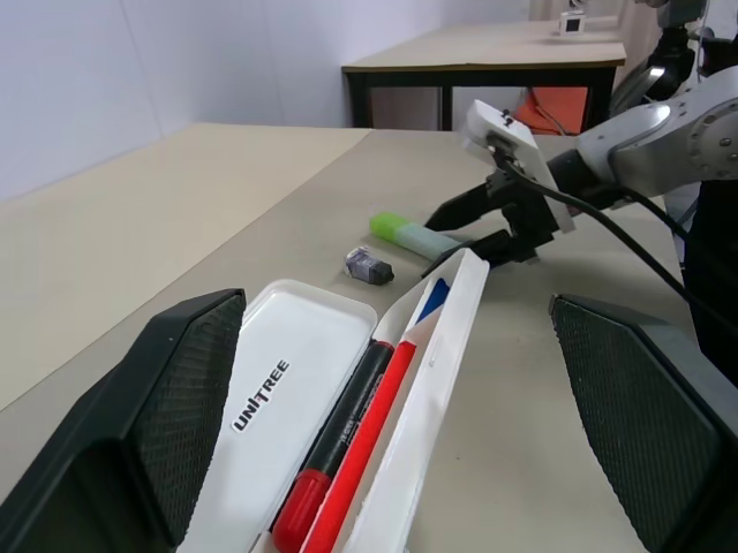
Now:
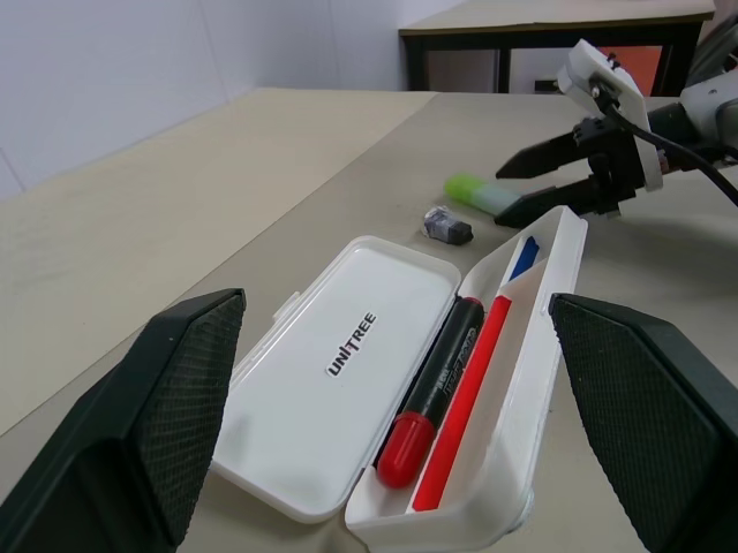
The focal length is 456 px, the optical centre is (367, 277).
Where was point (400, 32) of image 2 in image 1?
[343, 69]
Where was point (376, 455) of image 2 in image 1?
[274, 518]
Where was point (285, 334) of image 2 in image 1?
hidden
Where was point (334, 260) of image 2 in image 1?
[254, 304]
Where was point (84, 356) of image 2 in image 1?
out of view
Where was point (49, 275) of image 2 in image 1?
out of view
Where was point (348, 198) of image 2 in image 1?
[277, 237]
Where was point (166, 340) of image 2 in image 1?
on the gripper
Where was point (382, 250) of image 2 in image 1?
[303, 292]
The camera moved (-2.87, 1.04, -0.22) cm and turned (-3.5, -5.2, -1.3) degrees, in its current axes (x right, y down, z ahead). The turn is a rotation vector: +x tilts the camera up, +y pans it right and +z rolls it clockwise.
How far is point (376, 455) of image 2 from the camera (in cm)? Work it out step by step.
In image 1: (274, 518)
Lens distortion: small
With the camera's turn undone = (274, 518) rotated by (3.5, 5.2, 1.3) degrees = (314, 479)
Disparity in x = 314 − 376 = -62 px
Pixels from centre = 314 − 367 = -53 px
Depth = (focal length × move right − pixels from centre × move ahead) ÷ disparity = (456 × (-2.87) − (-53) × (-0.22)) ÷ (-62) = (-1308.72 − 11.66) ÷ (-62) = -1320.38 ÷ (-62) = 21.3 cm
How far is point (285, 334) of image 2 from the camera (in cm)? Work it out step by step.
In image 1: hidden, so can't triangulate
Depth ≈ 28.3 cm
